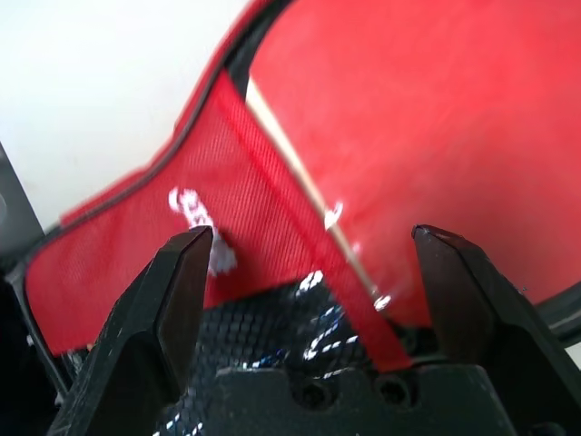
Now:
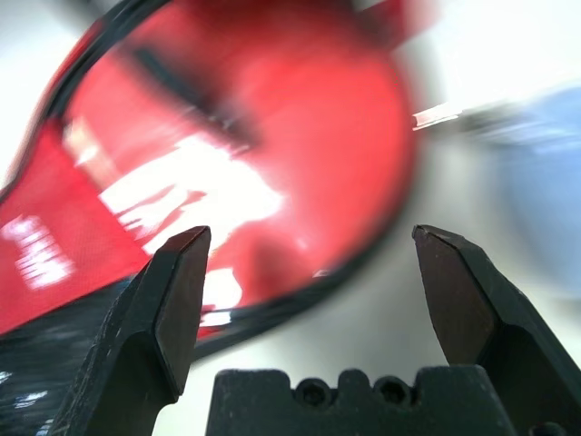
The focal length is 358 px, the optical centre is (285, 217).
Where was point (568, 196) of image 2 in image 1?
out of view
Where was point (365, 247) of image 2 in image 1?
out of view
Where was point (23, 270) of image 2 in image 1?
hidden
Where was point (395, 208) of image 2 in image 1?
out of view
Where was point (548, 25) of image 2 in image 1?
out of view
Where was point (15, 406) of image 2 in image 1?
hidden
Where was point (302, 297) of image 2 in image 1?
hidden
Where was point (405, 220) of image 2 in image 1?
out of view
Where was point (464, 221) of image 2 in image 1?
out of view
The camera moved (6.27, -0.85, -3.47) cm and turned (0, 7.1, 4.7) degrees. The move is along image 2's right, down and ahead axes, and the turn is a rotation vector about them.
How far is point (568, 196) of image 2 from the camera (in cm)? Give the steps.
In image 1: out of view, so can't triangulate
Depth ≈ 18.2 cm
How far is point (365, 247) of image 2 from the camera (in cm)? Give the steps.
In image 1: out of view, so can't triangulate
Depth ≈ 18.0 cm
